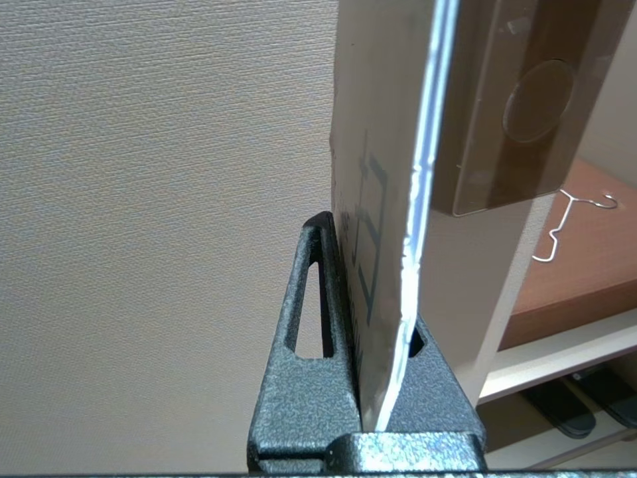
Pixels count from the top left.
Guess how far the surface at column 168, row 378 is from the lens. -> That's 0.230 m.
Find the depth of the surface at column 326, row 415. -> 0.076 m.
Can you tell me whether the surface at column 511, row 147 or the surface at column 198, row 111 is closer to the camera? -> The surface at column 198, row 111 is closest.
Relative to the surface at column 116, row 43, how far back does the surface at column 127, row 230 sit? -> Close to 0.034 m.
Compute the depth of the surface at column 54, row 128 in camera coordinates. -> Depth: 0.146 m.
